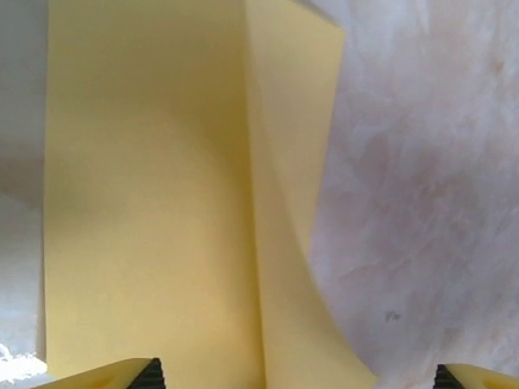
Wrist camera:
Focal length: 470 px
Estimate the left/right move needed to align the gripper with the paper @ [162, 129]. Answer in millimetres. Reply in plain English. Close to 39 millimeters to the left.
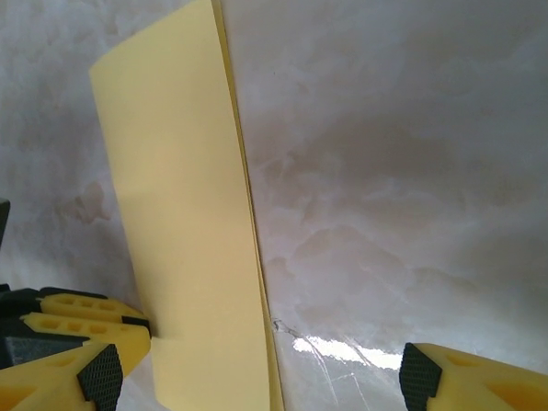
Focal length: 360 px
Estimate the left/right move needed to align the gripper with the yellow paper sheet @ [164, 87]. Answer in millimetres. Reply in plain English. Close to 49 millimeters to the left.
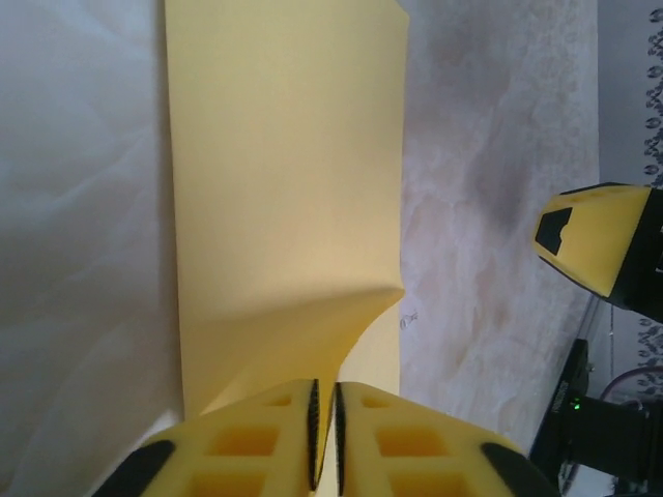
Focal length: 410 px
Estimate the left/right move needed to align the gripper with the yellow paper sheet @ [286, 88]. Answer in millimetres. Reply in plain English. Close to 12 millimeters to the left.
